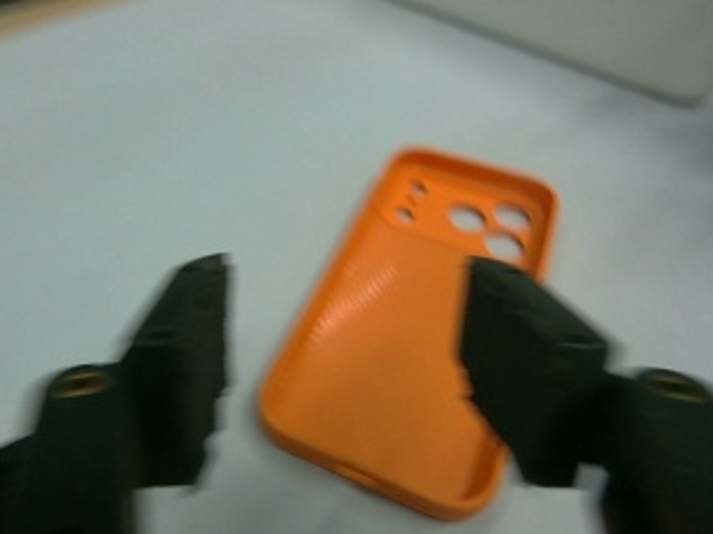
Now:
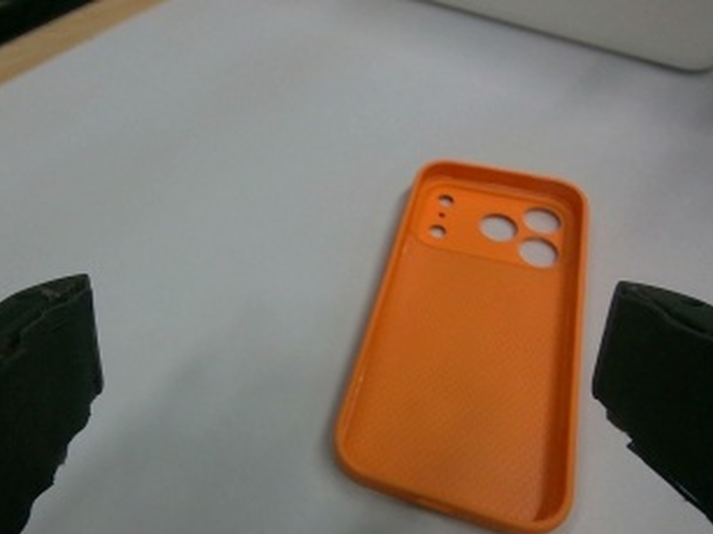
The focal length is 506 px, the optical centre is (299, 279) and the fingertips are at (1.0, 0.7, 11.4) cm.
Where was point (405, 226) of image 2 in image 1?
[371, 205]
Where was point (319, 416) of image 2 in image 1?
[251, 377]
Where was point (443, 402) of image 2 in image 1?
[381, 375]
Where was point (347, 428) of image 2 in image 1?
[275, 389]
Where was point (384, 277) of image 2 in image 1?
[340, 247]
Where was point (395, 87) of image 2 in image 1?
[386, 82]
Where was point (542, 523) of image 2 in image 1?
[466, 502]
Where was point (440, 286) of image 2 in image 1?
[398, 266]
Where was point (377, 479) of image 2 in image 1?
[299, 441]
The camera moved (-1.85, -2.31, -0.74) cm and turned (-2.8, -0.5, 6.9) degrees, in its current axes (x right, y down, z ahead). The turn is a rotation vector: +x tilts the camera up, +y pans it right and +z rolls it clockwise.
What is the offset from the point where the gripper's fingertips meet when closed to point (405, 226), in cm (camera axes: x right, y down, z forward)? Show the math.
In image 1: (371, 205)
Lens distortion: small
Without the rotation = (371, 205) rotated by (2.8, 0.5, -6.9) degrees = (365, 171)
Parallax in y = 171 − 226 = -55 px
Pixels from centre = 171 − 279 = -108 px
Depth = (focal length × move down − pixels from centre × move ahead) / parallax = (506 × (-2.31) − (-108) × (-0.74)) / (-55) = (-1168.86 − 79.92) / (-55) = -1248.78 / (-55) = 22.7 cm
Right of the camera = (x − centre x) × depth / focal length = (405 − 299) × 22.7 / 506 = 4.8 cm
Down from the camera = (y − centre y) × depth / focal length = (226 − 279) × 22.7 / 506 = -2.4 cm
Offset = (right, down, depth) − fingertips = (4.8, -2.4, 22.7) − (1.0, 0.7, 11.4) = (3.8, -3.1, 11.3) cm
Would closing now pinch that exact spot? no
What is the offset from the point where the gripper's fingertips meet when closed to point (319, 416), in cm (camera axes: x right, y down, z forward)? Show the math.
In image 1: (251, 377)
Lens distortion: small
Without the rotation = (251, 377) rotated by (2.8, 0.5, -6.9) degrees = (266, 356)
Parallax in y = 356 − 416 = -60 px
Pixels from centre = 356 − 279 = 77 px
Depth = (focal length × move down − pixels from centre × move ahead) / parallax = (506 × (-2.31) − 77 × (-0.74)) / (-60) = (-1168.86 − (-56.98)) / (-60) = -1111.88 / (-60) = 18.5 cm
Right of the camera = (x − centre x) × depth / focal length = (319 − 299) × 18.5 / 506 = 0.7 cm
Down from the camera = (y − centre y) × depth / focal length = (416 − 279) × 18.5 / 506 = 5.0 cm
Offset = (right, down, depth) − fingertips = (0.7, 5.0, 18.5) − (1.0, 0.7, 11.4) = (-0.3, 4.3, 7.1) cm
Would closing now pinch that exact spot? no
